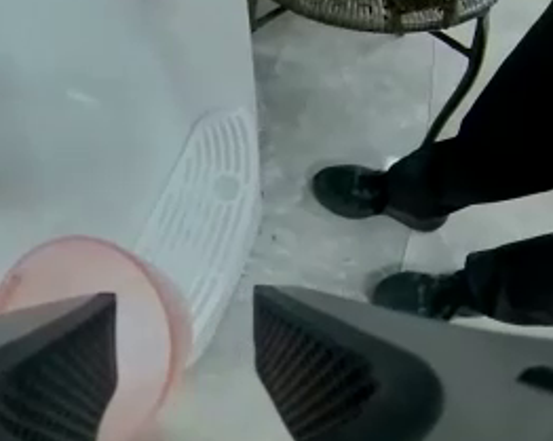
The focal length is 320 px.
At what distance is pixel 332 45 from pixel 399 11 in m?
0.567

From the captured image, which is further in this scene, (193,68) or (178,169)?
(178,169)

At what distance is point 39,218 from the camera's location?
105mm

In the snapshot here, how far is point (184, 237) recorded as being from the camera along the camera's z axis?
21.0 cm

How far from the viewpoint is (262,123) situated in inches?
29.54

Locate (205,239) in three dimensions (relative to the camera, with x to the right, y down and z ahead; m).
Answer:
(-0.046, 0.014, 0.213)

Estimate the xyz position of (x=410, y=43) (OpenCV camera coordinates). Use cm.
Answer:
(41.5, -48.3, 83.5)

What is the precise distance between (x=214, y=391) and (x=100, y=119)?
0.628 meters

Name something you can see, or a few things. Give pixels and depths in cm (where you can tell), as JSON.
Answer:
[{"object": "grille", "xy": [210, 193], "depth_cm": 21.7}, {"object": "translucent pink cup", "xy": [146, 332]}]

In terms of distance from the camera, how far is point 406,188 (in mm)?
584

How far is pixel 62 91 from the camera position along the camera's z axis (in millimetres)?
91

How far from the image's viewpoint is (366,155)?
2.448 ft

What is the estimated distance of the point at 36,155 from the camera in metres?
0.091

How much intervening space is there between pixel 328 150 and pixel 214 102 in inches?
22.21

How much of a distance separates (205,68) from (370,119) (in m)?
0.673

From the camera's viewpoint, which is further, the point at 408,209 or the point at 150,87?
the point at 408,209

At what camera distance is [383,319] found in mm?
84

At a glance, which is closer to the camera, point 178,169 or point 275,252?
point 178,169
